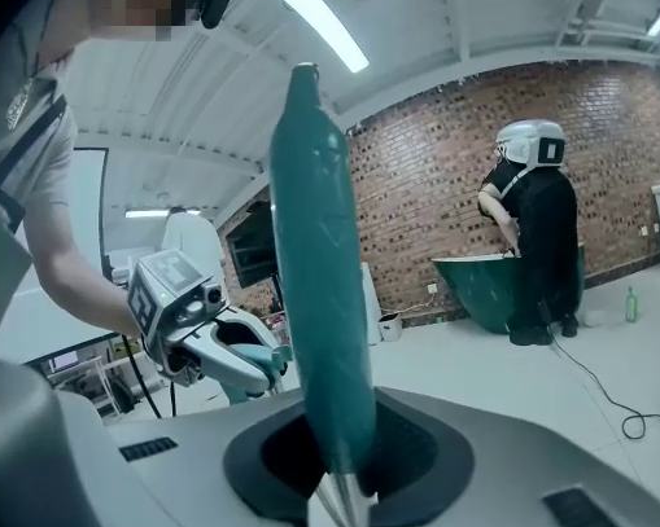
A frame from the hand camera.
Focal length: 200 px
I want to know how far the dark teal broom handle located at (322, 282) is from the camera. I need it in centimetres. Estimated at 6.3 centimetres.
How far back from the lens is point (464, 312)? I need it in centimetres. About 159.3 centimetres from the camera.
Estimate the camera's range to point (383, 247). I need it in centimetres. Close to 201.0 centimetres.
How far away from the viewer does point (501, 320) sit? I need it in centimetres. Around 104.2 centimetres.
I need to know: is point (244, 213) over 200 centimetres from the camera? Yes.
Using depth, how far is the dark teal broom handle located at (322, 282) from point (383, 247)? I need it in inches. They're about 80.0 inches apart.
